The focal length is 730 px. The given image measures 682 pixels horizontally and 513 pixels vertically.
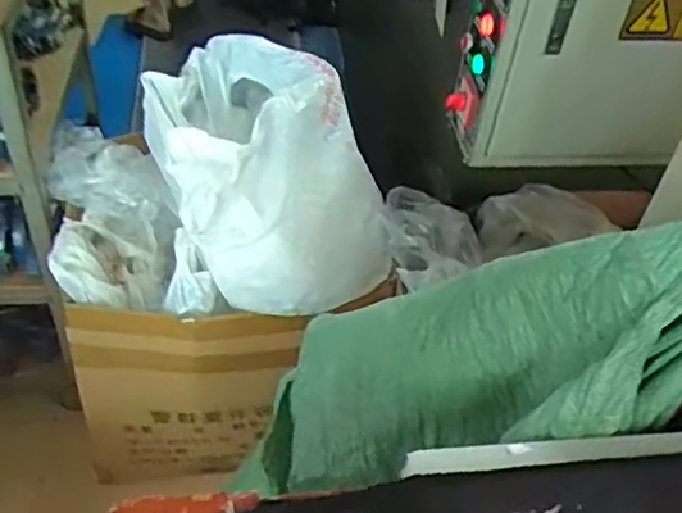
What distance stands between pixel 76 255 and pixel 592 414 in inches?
34.34

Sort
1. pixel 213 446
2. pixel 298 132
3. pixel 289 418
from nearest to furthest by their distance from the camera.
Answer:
pixel 289 418
pixel 298 132
pixel 213 446

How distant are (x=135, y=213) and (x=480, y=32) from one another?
664 millimetres

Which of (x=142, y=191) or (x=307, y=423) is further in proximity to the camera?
(x=142, y=191)

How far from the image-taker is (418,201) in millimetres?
1368

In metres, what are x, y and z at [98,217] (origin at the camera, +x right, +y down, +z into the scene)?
(-0.416, -0.067, 1.246)

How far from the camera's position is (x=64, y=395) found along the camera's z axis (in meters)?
1.57

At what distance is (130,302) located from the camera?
118.7 cm

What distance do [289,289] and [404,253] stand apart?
244 mm

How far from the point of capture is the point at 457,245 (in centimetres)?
131.9

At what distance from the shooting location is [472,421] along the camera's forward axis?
0.72 metres

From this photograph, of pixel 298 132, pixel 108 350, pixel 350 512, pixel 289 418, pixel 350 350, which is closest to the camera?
pixel 350 512

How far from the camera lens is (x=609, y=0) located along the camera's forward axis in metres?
0.97

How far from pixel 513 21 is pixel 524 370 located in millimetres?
535

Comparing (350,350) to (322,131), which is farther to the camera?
(322,131)

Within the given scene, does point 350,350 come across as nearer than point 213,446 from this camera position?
Yes

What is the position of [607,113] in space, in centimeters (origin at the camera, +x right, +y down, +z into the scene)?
(40.3, -21.7, 110.3)

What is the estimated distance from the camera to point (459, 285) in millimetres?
723

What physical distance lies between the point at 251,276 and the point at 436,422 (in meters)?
0.46

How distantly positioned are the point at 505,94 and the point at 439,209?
32.6 centimetres

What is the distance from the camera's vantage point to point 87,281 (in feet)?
3.82

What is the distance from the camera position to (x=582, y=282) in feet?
2.05

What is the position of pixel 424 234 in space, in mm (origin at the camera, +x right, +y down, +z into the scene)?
(153, -41, 1322)
